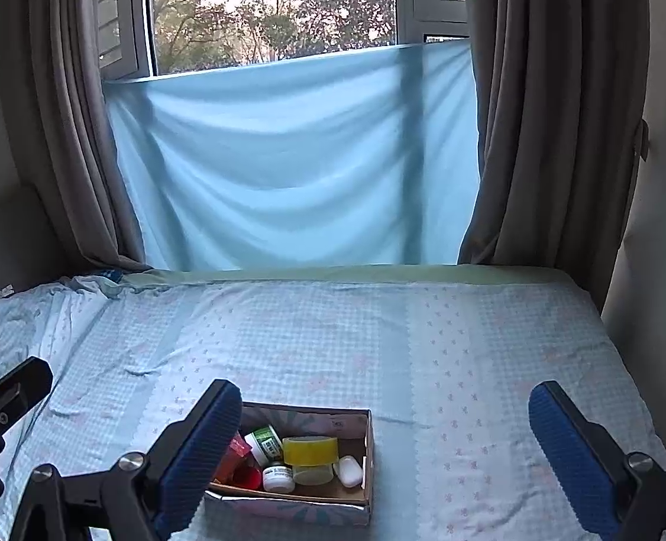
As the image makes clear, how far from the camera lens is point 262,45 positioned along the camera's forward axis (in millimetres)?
1011

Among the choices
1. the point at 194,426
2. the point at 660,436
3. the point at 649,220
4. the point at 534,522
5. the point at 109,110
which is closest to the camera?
the point at 194,426

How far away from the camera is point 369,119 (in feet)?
3.408

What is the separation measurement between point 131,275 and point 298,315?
725mm

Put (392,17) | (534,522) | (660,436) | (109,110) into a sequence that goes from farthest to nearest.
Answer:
1. (109,110)
2. (392,17)
3. (660,436)
4. (534,522)

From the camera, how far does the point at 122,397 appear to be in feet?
2.471

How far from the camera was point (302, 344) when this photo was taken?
833mm

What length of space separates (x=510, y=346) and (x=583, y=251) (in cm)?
45.8

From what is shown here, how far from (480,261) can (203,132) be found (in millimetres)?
1001

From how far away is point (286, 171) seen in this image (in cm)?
116.3

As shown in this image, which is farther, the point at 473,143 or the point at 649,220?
the point at 473,143

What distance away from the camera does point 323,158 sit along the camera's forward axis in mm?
1126

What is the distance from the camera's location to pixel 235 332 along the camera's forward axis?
2.932 ft

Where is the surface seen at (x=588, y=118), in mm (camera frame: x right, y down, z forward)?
(633, -401, 696)

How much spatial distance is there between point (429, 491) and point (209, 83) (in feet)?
4.127

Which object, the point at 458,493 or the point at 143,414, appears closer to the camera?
the point at 458,493

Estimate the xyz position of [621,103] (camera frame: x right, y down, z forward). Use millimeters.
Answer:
(710, -440, 628)

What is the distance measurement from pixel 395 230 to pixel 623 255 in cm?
75.5

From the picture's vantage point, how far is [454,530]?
43.9 centimetres

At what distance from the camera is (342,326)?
86.2cm

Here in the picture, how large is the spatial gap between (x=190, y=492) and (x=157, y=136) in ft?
4.441

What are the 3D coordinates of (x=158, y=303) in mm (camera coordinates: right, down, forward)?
(-548, 96, 1036)
